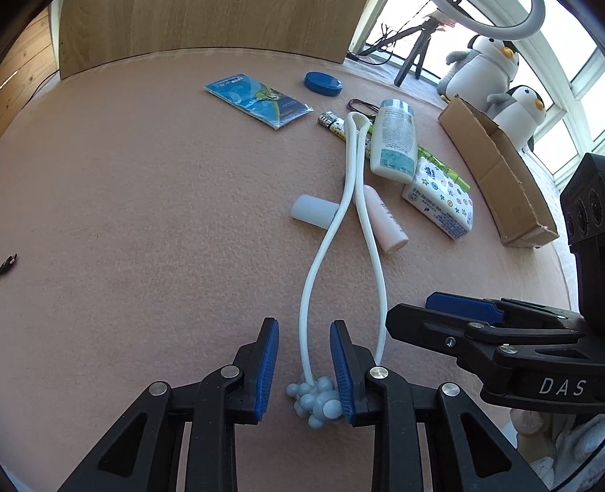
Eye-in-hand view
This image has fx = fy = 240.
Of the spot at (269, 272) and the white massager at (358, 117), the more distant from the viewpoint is the white massager at (358, 117).
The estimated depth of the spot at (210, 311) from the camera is 4.9in.
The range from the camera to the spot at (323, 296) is 5.8in.
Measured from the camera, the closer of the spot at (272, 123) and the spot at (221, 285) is the spot at (221, 285).
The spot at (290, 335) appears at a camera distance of 5.2in.
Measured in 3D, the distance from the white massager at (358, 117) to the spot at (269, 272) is 5.9in.
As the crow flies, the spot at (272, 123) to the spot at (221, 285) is 5.9in.
